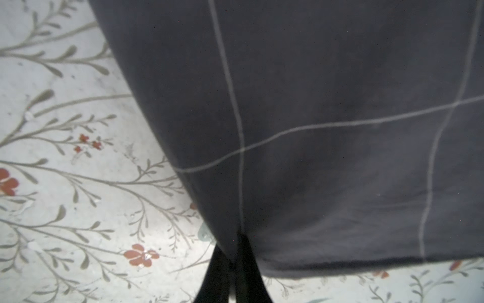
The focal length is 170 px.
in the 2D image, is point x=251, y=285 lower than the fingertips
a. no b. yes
b. yes

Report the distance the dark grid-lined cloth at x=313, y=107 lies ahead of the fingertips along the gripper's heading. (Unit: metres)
0.010 metres

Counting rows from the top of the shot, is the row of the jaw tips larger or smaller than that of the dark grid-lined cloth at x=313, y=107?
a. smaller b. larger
b. larger

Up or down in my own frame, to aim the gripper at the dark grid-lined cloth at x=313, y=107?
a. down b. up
b. up

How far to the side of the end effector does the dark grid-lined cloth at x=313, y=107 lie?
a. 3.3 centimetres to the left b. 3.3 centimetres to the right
b. 3.3 centimetres to the right

